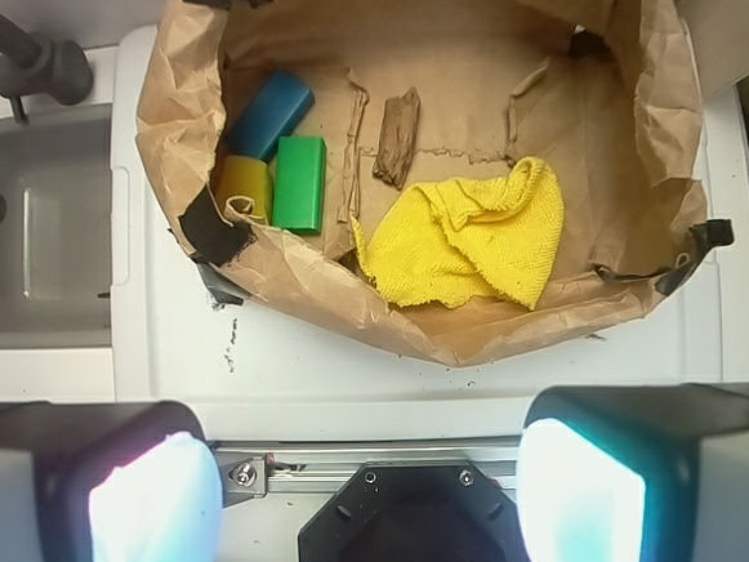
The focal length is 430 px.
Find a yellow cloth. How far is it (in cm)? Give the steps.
Pixel: (466, 245)
Edge pixels: (364, 273), (562, 225)
Apparent size = √((562 − 364)² + (273 − 225)²) = 204 px
Real size ≈ 11.9 cm
Distance = focal length × real size / apparent size = 430 × 11.9 / 204 = 25.1 cm
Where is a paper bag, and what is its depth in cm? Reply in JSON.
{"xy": [347, 302], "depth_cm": 15.3}
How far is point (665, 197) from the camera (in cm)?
19.2
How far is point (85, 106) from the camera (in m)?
0.31
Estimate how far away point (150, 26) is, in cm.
29.6
